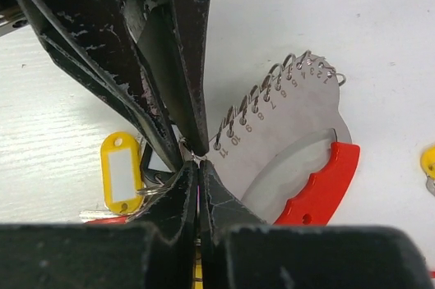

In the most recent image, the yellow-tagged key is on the left.
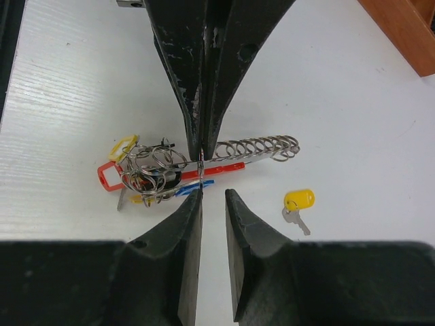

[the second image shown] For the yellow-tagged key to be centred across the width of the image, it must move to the left.
